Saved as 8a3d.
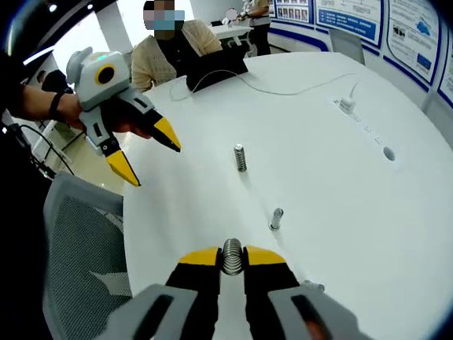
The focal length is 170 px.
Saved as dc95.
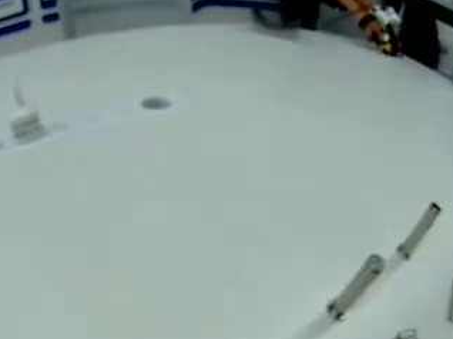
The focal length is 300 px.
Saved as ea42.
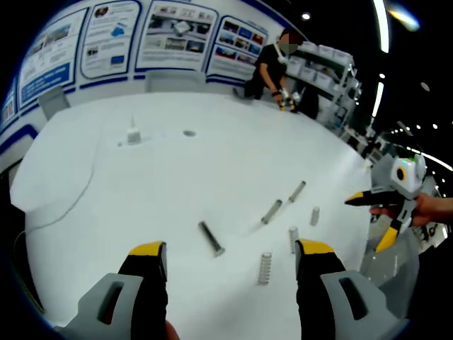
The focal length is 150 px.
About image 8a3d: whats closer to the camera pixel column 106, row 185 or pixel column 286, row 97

Pixel column 286, row 97 is nearer the lens.

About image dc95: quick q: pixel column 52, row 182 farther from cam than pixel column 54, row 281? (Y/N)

Y

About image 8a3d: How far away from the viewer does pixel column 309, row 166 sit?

It's about 27.0 centimetres away.

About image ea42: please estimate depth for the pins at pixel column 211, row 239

That's 20.2 centimetres.

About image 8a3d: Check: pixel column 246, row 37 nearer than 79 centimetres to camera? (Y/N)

N

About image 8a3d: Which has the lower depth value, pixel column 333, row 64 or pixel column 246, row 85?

Pixel column 246, row 85.

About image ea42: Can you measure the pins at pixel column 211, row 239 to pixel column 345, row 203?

Straight line: 29.0 centimetres.

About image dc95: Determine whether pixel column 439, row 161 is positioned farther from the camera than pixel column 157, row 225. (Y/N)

Y

